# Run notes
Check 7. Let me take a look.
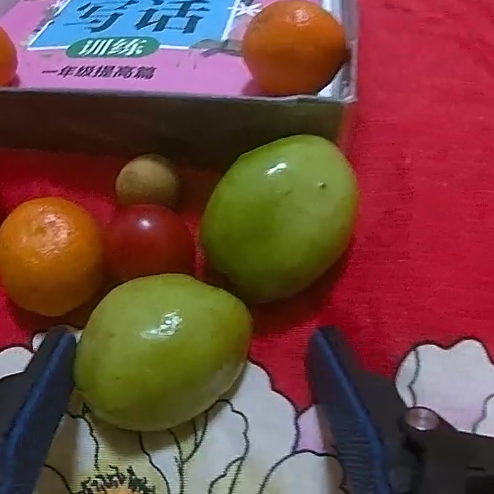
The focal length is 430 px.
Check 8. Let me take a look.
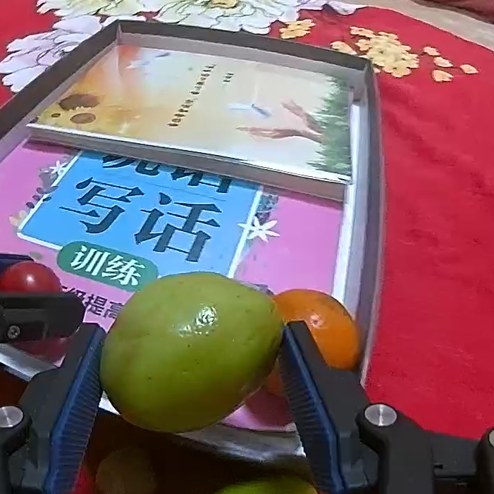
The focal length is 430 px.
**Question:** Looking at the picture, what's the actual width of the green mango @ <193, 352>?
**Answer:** 0.042 m, roughly.

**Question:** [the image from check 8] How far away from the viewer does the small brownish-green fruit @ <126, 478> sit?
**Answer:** The camera is 0.127 m from the small brownish-green fruit @ <126, 478>.

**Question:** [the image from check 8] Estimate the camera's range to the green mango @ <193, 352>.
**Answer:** Approximately 0.097 m.

